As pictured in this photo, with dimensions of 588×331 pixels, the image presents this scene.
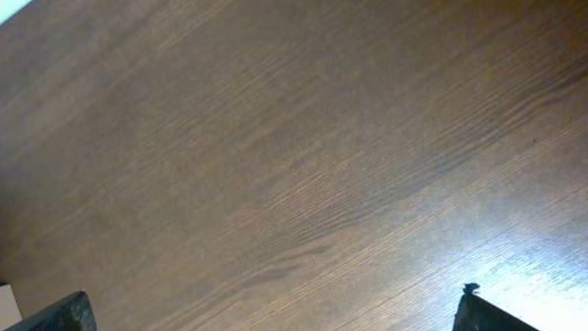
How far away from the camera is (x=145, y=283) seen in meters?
0.387

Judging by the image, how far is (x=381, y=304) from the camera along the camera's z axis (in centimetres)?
36.7

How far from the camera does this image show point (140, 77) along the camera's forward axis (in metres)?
0.402

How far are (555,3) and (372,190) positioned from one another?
0.253 meters

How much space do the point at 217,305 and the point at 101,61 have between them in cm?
29.9

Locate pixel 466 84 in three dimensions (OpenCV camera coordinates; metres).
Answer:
(0.171, -0.080, 0.375)

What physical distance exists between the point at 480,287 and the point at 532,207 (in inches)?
3.60

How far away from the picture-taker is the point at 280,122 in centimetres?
38.7

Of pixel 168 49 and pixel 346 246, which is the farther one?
pixel 168 49

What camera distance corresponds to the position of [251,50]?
39.5cm

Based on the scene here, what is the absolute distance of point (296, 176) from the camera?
0.382 metres

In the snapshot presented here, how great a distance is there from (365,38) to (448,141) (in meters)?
0.134

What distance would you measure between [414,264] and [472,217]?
0.072 metres

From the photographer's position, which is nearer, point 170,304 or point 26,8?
point 170,304

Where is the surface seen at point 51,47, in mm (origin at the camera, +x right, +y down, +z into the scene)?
(-280, -137, 413)

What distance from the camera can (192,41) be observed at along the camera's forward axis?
1.314ft

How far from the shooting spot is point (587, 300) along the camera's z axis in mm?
353

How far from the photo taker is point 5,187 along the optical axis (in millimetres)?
407

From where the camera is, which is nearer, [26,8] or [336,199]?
[336,199]

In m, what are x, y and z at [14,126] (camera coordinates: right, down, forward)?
(-0.325, -0.045, 0.411)

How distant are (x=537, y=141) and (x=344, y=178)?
0.188m
